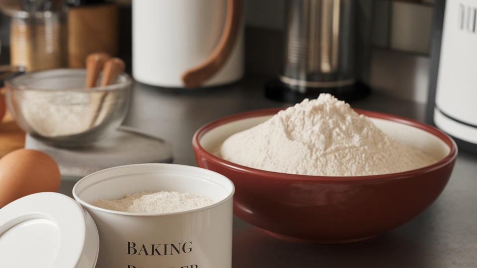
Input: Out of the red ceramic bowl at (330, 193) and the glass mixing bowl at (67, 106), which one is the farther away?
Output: glass mixing bowl
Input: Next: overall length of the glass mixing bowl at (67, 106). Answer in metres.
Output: 0.115
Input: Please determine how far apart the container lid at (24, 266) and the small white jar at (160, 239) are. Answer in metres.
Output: 0.090
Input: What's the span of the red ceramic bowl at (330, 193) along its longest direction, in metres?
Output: 0.182
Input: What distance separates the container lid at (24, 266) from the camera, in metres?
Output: 0.727
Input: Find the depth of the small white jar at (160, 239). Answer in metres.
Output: 0.733
